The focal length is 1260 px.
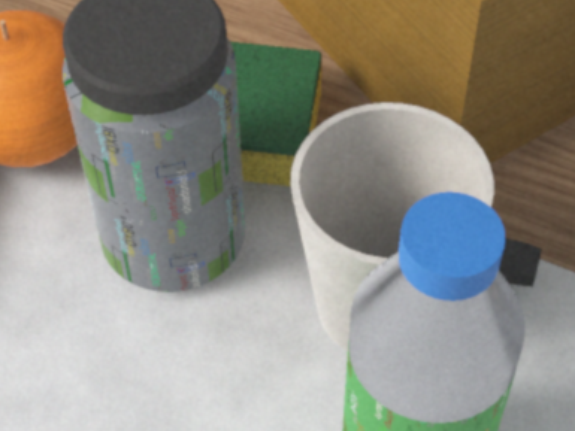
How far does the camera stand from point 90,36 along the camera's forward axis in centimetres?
45.2

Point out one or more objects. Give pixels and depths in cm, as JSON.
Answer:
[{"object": "jar", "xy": [157, 129], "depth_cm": 45.2}, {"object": "bottle", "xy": [429, 367], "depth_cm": 38.5}]

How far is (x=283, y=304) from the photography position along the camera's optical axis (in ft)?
1.79

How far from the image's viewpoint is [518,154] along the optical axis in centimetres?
59.0

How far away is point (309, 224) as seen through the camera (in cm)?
45.8

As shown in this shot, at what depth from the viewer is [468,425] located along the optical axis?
410 mm

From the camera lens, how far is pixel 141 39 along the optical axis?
451mm

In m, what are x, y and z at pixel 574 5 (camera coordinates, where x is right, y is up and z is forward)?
(0.120, 0.088, 0.525)

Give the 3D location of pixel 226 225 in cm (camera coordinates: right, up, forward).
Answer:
(-2.5, -0.4, 52.3)

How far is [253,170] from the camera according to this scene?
1.875 ft

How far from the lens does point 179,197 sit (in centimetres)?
48.7
